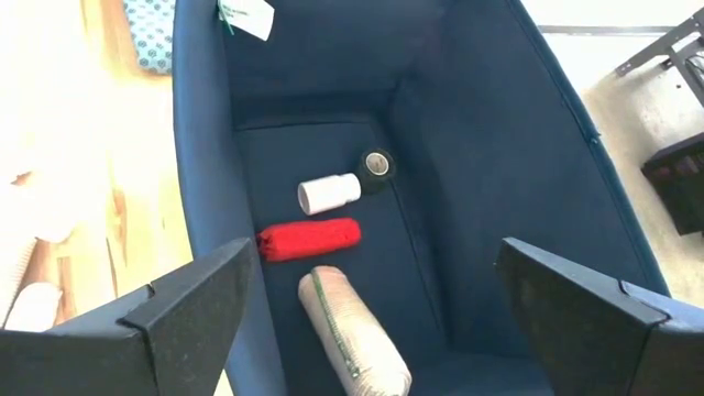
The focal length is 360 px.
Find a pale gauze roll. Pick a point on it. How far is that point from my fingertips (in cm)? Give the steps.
Where the fingertips would meet: at (384, 258), depth ≈ 10.9 cm
Pale gauze roll: at (351, 329), depth ≈ 32.5 cm
Ahead = object depth − fingertip depth = 32.5 − 10.9 = 21.6 cm
Right of the fingertips ≈ -0.9 cm
Down from the fingertips ≈ 10.1 cm
Distance = √(ahead² + right² + down²) = √(21.6² + (-0.9)² + 10.1²) = 23.9 cm
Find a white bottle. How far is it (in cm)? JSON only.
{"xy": [329, 193], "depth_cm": 44.2}
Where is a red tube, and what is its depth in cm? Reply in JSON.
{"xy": [310, 239], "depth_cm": 41.6}
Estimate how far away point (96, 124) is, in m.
0.419
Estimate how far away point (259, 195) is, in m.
0.439
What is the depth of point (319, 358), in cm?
39.5
